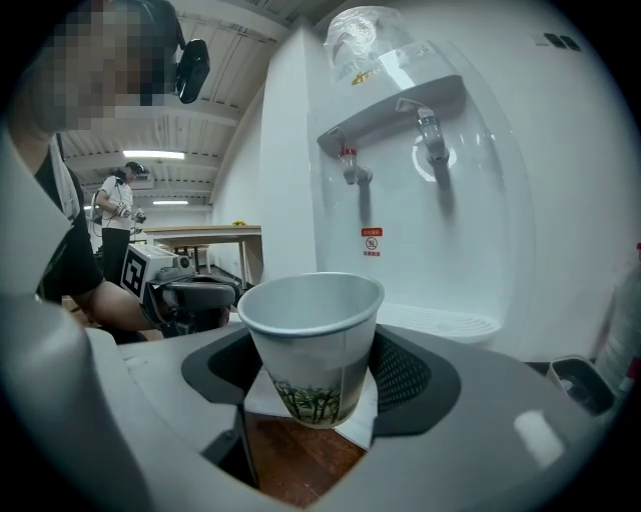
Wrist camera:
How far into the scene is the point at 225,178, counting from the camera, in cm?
It's 262.2 centimeters away.
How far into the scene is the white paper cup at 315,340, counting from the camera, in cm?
It's 4.9 centimeters away.
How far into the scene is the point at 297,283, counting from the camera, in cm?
It's 9.9 centimeters away.
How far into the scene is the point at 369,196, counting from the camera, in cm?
It's 23.0 centimeters away.
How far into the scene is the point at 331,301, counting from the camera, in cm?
It's 9.8 centimeters away.
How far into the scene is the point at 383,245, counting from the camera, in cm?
It's 22.2 centimeters away.
